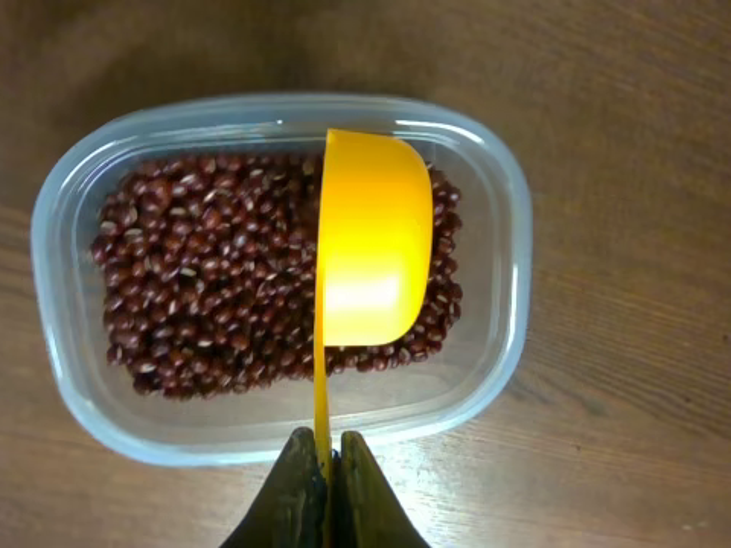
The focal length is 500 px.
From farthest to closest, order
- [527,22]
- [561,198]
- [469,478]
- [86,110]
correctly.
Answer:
[469,478], [561,198], [527,22], [86,110]

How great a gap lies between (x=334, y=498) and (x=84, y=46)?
20.4cm

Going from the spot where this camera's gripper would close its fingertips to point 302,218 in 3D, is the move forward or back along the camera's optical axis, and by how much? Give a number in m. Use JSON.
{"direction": "forward", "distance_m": 0.105}

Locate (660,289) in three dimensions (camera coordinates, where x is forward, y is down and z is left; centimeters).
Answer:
(28.4, 0.9, -16.3)

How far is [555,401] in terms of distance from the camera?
0.284 metres

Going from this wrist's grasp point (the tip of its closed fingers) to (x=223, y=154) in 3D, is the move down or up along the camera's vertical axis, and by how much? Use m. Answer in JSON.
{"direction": "up", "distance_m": 0.083}

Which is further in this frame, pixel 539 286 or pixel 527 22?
pixel 539 286

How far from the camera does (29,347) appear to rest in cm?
21.2

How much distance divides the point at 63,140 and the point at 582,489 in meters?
0.333

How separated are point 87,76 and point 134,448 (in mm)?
170

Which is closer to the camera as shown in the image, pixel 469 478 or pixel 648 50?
pixel 648 50

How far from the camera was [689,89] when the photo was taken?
26.1 centimetres

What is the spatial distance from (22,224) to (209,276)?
86 mm

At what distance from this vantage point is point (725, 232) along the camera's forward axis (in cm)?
28.6

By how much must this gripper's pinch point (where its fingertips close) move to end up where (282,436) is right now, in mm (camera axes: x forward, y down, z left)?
(155, 48, 36)

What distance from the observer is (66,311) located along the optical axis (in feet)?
0.683

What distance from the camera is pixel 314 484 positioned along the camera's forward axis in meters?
0.073

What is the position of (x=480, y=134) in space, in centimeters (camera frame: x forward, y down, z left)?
(23.1, -6.4, -5.3)

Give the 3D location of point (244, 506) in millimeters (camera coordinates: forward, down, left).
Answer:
(254, 121, 63)

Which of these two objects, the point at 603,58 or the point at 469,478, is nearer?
the point at 603,58

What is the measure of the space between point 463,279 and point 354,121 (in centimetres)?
9.6

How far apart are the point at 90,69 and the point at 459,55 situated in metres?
0.160

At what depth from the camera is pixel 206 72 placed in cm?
20.5

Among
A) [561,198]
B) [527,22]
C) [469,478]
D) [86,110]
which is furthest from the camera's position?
[469,478]

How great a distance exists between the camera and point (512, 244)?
25.5 centimetres

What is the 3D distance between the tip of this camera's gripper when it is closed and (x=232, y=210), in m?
0.125

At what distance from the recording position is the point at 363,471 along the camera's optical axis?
0.074m
